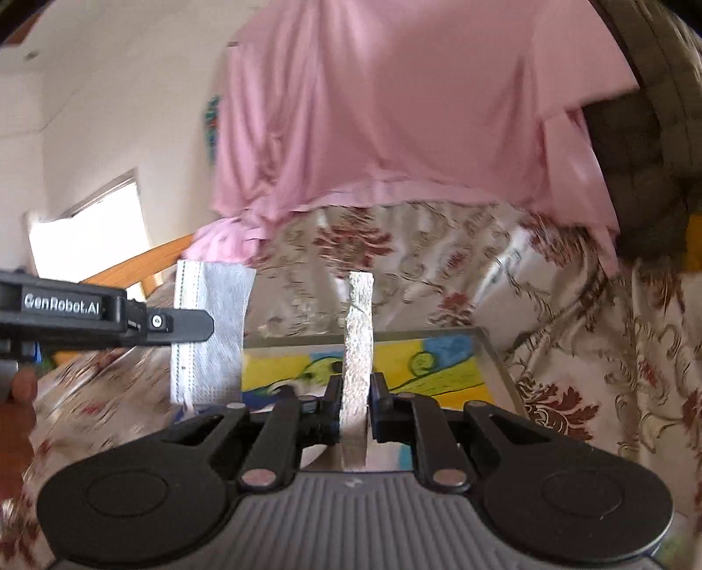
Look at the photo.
Operator: Where along the depth axis is the spot at <482, 222>, counting from the camera?
Robot: The camera's distance to the spot at <482, 222> comes out to 53.2 centimeters.
Operator: Find the distance between the spot at <393, 409> and the camera.
Robot: Relative to the camera, the spot at <393, 409> sits at a depth of 9.8 centimeters.
Operator: Would the spot at <384, 340> be farther from the viewpoint than the spot at <567, 470>? Return a boolean.
Robot: True
Operator: what is distance of the spot at <394, 151> to the camera
Robot: Seen from the camera, the spot at <394, 151> lies at a depth of 80.9 centimeters.
Operator: The spot at <100, 425> from the spot at <482, 222>, distance?
Robot: In the real scene, the spot at <100, 425> and the spot at <482, 222> are separated by 64.4 centimeters, point to point.
